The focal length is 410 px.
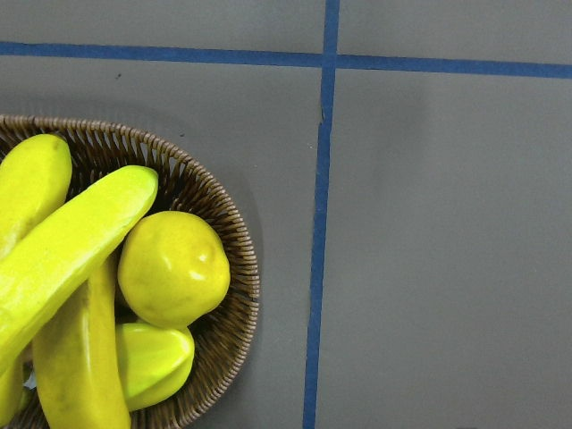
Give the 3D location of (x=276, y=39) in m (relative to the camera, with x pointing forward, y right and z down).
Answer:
(0.308, -0.008, -0.129)

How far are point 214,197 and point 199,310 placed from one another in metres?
0.077

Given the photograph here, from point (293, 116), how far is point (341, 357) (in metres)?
0.196

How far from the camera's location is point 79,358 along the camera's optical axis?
0.775ft

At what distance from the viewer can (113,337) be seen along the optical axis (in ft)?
0.843

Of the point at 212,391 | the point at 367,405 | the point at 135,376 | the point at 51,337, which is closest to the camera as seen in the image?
the point at 51,337

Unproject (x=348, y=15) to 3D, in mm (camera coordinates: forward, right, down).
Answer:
(305, 45, -146)

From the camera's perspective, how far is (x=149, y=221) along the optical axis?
26.6 centimetres

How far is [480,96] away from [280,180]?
0.163m

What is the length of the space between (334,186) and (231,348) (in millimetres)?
143

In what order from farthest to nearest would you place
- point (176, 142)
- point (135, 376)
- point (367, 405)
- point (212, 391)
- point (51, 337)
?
point (367, 405), point (176, 142), point (212, 391), point (135, 376), point (51, 337)

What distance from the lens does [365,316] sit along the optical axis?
331 mm

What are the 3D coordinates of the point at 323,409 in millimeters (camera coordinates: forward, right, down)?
(339, 30, 162)

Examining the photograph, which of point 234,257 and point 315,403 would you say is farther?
point 315,403

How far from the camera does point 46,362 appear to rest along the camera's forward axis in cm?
23.5

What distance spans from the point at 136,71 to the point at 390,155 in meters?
0.203

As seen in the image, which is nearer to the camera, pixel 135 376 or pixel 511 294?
pixel 135 376

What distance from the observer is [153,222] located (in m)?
0.265

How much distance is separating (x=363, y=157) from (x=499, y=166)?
104mm

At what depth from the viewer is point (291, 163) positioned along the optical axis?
0.318 metres

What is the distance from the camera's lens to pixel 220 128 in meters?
0.315

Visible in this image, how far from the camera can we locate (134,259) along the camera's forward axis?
0.254 metres

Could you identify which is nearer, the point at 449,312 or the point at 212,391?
the point at 212,391
